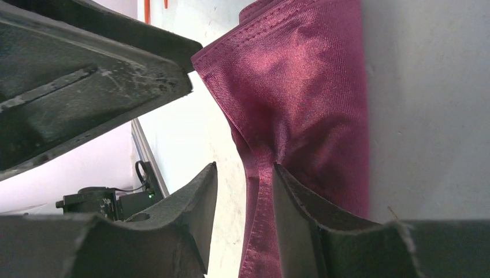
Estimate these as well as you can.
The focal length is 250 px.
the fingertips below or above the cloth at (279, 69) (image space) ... Below.
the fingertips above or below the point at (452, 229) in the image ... Above.
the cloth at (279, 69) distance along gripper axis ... 1.8 centimeters.
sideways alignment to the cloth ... Right 1.7 centimeters.
